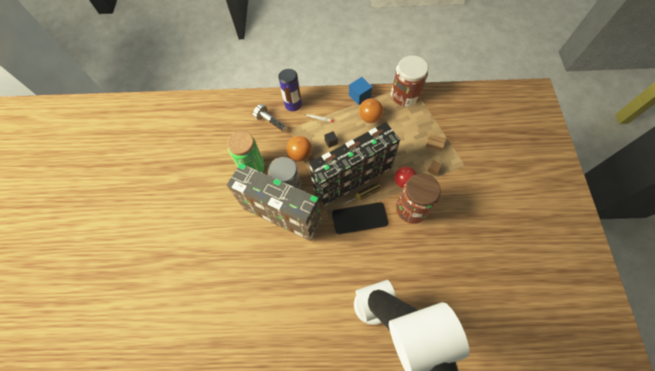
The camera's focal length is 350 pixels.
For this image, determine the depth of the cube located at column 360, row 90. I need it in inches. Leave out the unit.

40.7

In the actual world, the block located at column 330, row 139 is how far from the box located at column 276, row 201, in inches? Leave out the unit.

11.7

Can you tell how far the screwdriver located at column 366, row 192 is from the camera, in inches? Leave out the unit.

36.8

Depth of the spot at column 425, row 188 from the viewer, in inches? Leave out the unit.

31.7

